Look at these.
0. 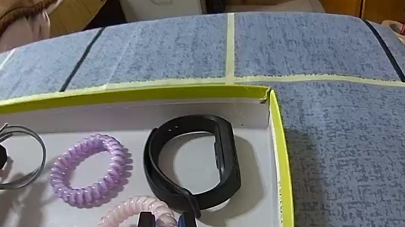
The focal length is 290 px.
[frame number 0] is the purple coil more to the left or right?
left
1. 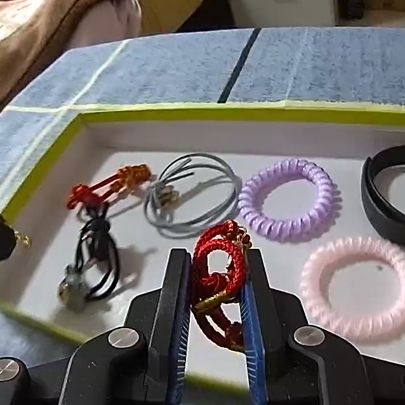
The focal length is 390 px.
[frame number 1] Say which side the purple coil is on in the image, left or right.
right
